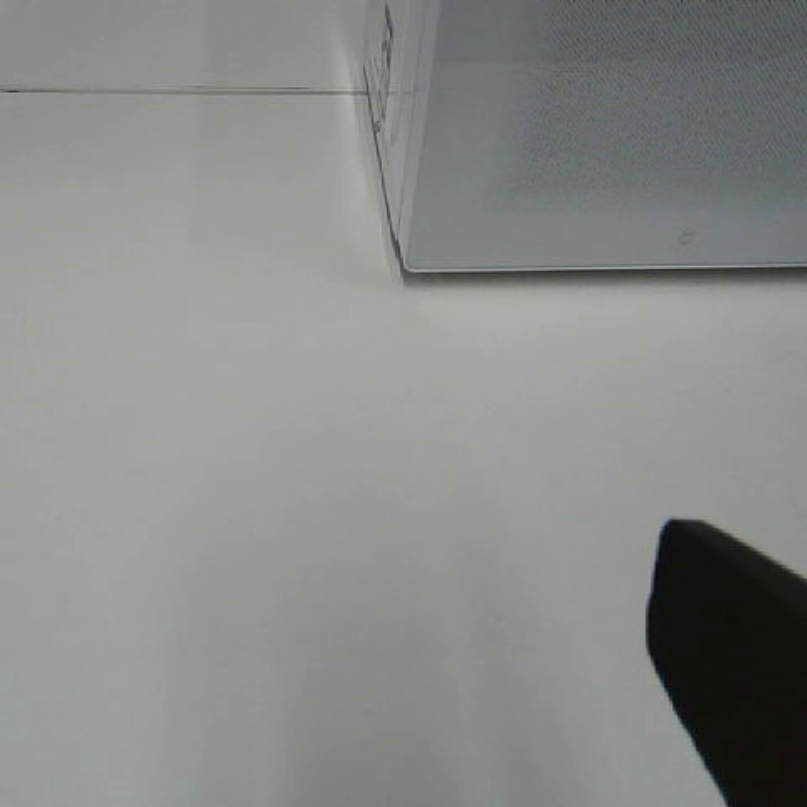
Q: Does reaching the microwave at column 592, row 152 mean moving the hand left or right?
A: Right
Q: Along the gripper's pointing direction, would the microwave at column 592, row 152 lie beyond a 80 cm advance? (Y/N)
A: N
